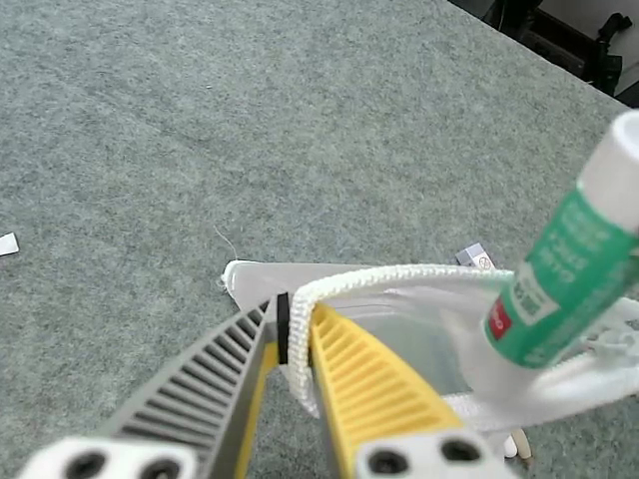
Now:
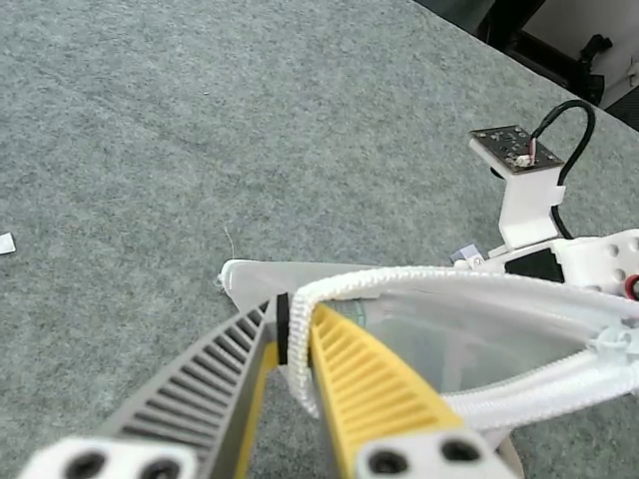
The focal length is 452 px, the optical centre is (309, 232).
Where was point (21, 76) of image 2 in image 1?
[22, 71]
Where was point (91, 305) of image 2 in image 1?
[94, 306]
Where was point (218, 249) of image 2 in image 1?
[220, 249]
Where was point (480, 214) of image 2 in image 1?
[487, 210]
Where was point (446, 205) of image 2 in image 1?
[453, 201]
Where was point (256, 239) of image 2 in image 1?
[258, 238]
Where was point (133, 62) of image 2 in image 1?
[134, 55]
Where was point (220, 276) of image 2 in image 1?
[223, 277]
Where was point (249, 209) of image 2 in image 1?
[251, 207]
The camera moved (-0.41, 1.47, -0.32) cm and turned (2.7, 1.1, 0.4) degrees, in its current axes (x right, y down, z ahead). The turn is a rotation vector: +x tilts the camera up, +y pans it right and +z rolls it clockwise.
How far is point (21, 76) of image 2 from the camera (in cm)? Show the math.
Same point in image 1: (22, 71)
Lens distortion: small
With the camera's turn undone = (22, 71) rotated by (-2.7, -1.1, -0.4) degrees = (13, 95)
Disparity in y = 95 - 76 = 19 px
Pixels from centre = 95 - 232 = -137 px
Depth = (focal length * move down - pixels from centre * move ahead) / disparity = (452 * 1.47 - (-137) * (-0.32)) / 19 = (664.44 - 43.84) / 19 = 620.6 / 19 = 32.7 cm
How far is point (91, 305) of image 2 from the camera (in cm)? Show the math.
Same point in image 1: (94, 306)
Lens distortion: small
With the camera's turn undone = (94, 306) rotated by (-2.7, -1.1, -0.4) degrees = (82, 330)
Disparity in y = 330 - 305 = 25 px
Pixels from centre = 330 - 232 = 98 px
Depth = (focal length * move down - pixels from centre * move ahead) / disparity = (452 * 1.47 - 98 * (-0.32)) / 25 = (664.44 - (-31.36)) / 25 = 695.8 / 25 = 27.8 cm
